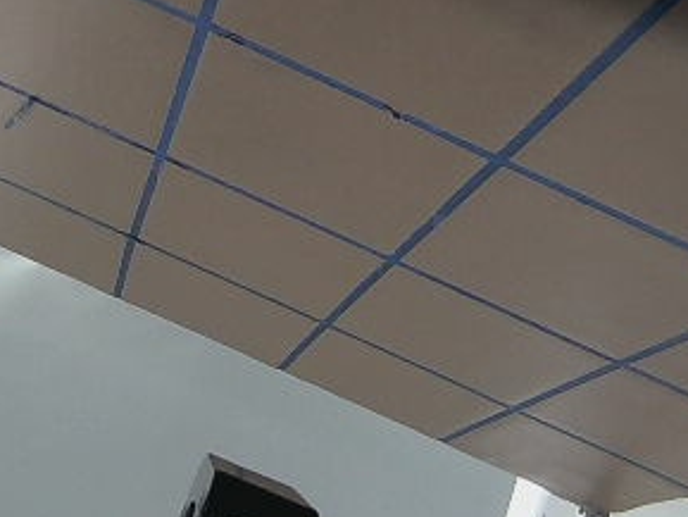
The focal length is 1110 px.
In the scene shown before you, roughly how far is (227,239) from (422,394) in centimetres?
36.3

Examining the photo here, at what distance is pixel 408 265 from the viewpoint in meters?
1.050

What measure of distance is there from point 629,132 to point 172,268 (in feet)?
2.149

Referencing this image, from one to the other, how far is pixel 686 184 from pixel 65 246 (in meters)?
0.792

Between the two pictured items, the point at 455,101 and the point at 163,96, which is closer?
the point at 455,101

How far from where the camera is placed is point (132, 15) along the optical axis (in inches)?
31.96

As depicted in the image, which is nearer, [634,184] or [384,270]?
[634,184]

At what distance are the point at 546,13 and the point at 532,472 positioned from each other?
3.113 feet

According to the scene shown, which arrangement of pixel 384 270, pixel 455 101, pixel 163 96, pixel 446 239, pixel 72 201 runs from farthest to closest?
pixel 72 201
pixel 384 270
pixel 446 239
pixel 163 96
pixel 455 101

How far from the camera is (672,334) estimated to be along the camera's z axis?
997 mm

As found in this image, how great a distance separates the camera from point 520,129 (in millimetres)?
785

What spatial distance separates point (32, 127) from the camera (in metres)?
1.043

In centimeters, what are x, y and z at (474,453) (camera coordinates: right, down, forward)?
(17.3, 26.1, 151.4)

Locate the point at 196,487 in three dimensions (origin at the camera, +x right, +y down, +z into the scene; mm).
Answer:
(-41, 63, 303)

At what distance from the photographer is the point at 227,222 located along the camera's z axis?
43.15 inches

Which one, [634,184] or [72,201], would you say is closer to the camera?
[634,184]

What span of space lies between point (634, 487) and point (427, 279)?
513 millimetres

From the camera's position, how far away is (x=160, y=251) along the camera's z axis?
122.5 centimetres

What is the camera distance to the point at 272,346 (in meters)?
1.399

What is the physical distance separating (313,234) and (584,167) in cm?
32.3

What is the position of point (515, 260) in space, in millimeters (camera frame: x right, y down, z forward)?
(145, 2, 967)

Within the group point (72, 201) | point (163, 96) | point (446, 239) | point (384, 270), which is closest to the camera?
point (163, 96)

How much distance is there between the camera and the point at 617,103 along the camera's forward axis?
2.374 feet
